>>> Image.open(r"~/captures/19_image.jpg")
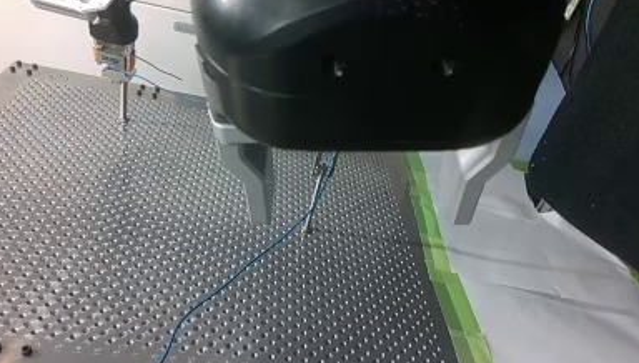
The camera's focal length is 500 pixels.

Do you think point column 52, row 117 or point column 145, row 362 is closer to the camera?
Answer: Point column 145, row 362
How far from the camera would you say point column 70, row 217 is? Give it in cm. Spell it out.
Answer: Seventy centimetres
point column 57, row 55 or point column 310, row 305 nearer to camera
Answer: Point column 310, row 305
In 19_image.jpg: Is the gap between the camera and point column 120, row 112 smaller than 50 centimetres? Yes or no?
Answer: No
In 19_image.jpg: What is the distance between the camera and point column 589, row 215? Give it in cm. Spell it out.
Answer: One hundred one centimetres
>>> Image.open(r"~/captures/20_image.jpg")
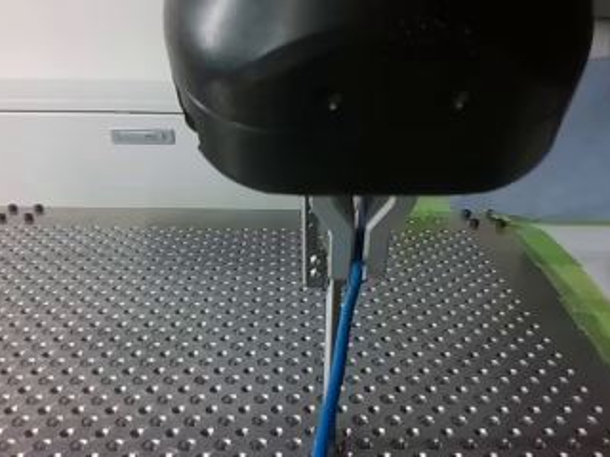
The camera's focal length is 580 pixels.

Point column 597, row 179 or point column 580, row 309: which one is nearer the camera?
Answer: Point column 580, row 309
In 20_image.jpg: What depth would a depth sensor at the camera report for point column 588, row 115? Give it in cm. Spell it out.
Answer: Ninety-five centimetres
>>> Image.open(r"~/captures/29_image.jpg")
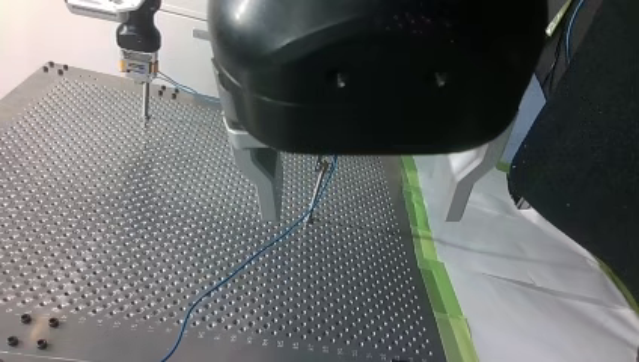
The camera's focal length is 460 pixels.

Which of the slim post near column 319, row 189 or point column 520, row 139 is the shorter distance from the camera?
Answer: The slim post near column 319, row 189
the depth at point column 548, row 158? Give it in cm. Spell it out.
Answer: One hundred five centimetres
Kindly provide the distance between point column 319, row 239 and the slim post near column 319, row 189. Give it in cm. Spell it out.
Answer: Eight centimetres
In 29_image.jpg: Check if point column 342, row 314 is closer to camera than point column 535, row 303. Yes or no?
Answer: Yes
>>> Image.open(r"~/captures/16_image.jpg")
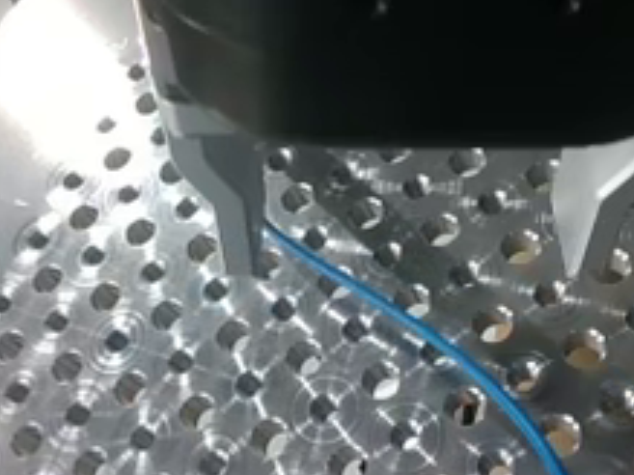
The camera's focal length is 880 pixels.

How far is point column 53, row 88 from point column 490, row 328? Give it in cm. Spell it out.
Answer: Sixteen centimetres
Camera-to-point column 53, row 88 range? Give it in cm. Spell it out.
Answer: Twenty-eight centimetres
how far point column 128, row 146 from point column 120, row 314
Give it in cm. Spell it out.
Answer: Five centimetres
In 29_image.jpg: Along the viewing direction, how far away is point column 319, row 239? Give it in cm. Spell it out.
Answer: Seventy-eight centimetres
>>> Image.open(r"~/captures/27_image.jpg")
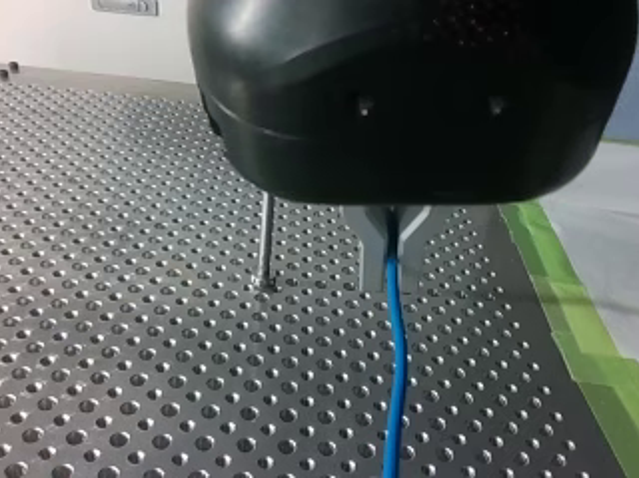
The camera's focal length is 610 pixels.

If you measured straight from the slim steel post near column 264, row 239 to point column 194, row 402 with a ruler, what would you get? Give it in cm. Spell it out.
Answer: Twelve centimetres
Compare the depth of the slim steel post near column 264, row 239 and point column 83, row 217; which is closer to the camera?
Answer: The slim steel post near column 264, row 239
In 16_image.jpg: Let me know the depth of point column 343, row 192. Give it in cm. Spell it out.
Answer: Twenty-two centimetres
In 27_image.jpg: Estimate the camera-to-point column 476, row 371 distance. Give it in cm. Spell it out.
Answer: Thirty-six centimetres
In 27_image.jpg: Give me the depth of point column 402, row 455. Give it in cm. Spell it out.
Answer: Thirty centimetres
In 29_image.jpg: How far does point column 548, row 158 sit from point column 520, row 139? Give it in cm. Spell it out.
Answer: Twenty-eight centimetres
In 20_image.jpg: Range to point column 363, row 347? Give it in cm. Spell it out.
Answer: Forty-two centimetres
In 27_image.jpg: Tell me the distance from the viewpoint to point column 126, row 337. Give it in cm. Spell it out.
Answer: Thirty-five centimetres
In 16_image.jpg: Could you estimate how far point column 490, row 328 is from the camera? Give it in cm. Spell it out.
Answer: Twenty centimetres
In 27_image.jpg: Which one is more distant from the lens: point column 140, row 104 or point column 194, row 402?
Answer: Point column 140, row 104
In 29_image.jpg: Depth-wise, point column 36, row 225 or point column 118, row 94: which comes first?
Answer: Point column 36, row 225
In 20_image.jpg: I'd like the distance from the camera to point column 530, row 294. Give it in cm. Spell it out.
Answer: Fifty centimetres
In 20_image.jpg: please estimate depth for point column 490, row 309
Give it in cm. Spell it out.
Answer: Forty-eight centimetres
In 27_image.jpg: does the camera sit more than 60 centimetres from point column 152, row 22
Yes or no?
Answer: Yes
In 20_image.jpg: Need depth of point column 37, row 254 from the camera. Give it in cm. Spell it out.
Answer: Fifty-six centimetres
